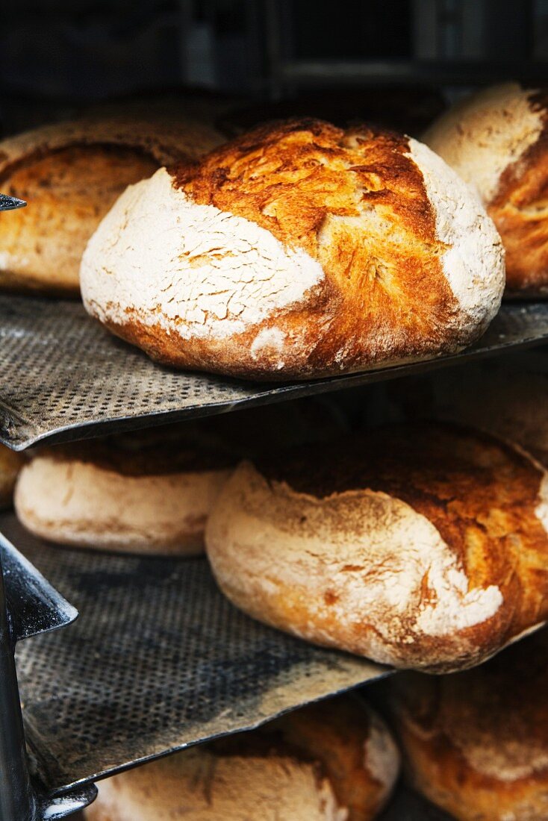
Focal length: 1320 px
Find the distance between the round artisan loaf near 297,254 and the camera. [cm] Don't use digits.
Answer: eighty-one centimetres
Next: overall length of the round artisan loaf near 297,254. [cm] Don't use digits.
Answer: twenty-seven centimetres
